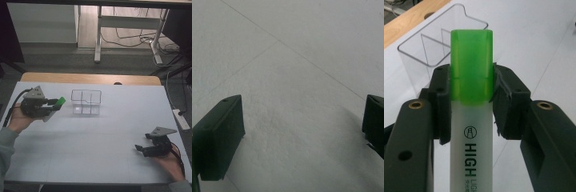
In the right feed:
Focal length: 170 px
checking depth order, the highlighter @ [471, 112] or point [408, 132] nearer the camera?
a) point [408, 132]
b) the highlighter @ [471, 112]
a
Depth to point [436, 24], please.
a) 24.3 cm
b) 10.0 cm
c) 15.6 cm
a
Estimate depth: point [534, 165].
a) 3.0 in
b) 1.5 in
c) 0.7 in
a
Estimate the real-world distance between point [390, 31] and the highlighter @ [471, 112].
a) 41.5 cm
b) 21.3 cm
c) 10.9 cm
a
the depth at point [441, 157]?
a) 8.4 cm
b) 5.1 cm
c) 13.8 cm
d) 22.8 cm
d
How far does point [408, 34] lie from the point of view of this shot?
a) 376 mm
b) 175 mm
a
